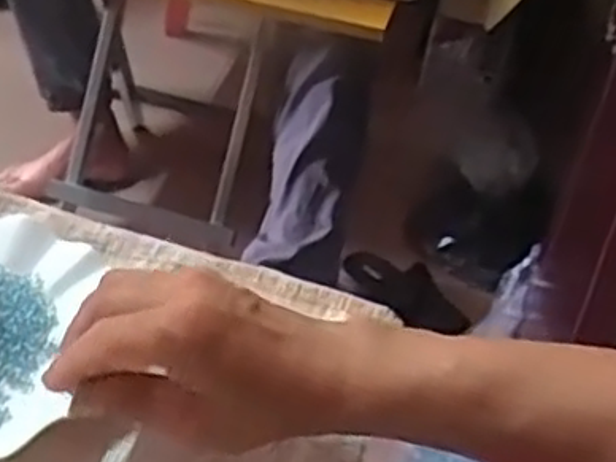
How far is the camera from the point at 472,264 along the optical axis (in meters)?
1.445

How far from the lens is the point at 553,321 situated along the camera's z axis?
44.44 inches

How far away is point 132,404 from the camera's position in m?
0.446

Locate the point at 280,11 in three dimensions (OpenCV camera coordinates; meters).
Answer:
(-0.031, -0.230, 0.972)

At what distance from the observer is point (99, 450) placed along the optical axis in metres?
0.450

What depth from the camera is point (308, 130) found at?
1.268 metres

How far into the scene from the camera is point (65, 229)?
1.906ft

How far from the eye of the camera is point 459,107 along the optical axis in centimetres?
172.8

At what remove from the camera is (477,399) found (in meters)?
0.444

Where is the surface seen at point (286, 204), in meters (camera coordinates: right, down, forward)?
(-0.032, -0.038, 1.244)

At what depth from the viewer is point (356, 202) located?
181.4 cm
